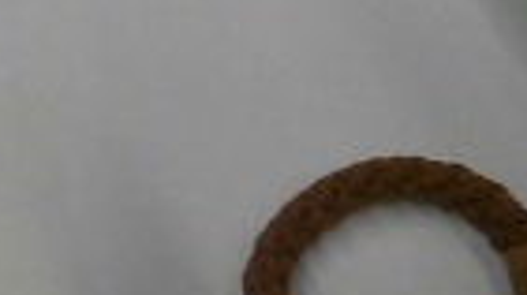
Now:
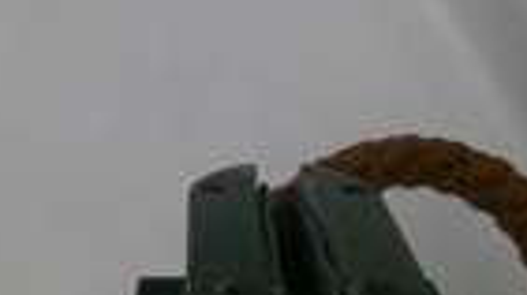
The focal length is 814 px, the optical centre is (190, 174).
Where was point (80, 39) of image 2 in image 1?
out of view
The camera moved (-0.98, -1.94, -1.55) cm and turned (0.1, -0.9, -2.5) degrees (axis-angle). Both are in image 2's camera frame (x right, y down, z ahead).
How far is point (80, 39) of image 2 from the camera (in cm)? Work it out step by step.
Same point in image 1: out of view, so can't triangulate
Estimated depth: about 19.2 cm
